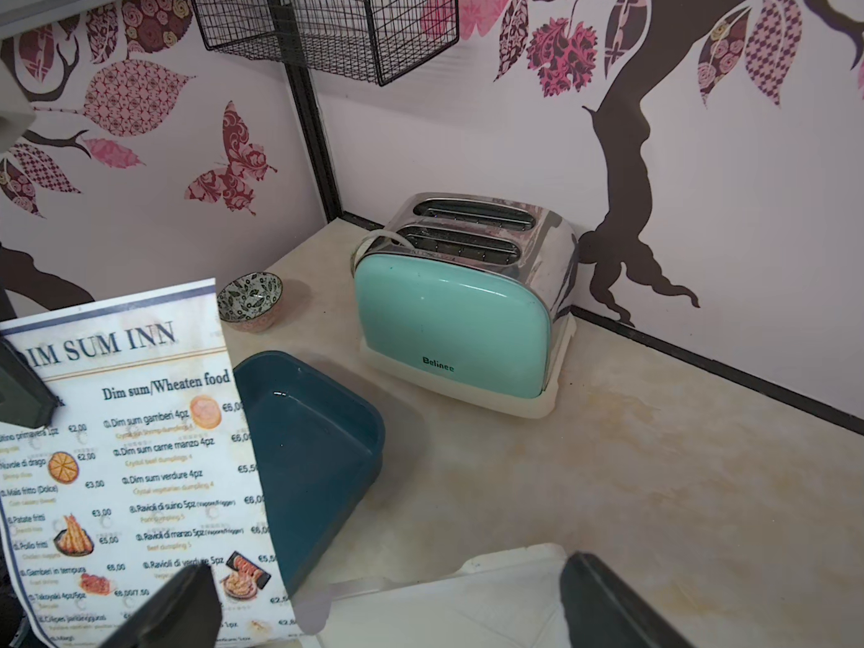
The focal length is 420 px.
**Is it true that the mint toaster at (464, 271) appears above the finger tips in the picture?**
yes

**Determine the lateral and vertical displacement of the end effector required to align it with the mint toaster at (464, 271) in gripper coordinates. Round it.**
right 8 cm and down 4 cm

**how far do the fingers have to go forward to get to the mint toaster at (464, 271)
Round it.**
37 cm

